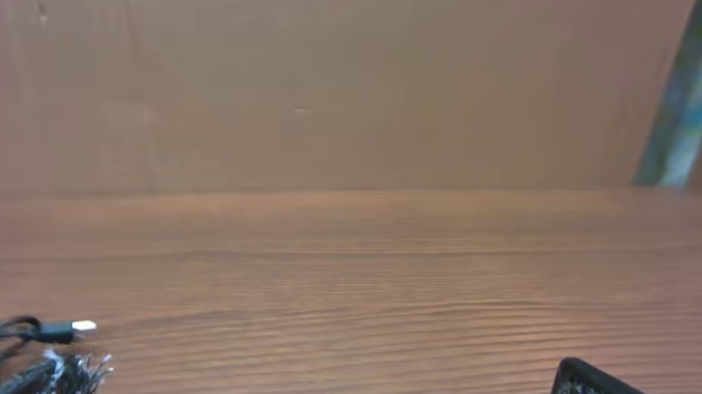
1. what is distance of point (694, 39) to the camera
(Unit: centimeters) Reply in plain English.
Its depth is about 62 cm.
2. Report the point-to-point distance between point (161, 160) and point (694, 39). (Unit: centimeters) Reply in plain English.
They're about 70 cm apart.
3. Tell me the distance from the camera to point (464, 132). (Unit: centimeters) Reply in plain English.
I'd say 63 cm.
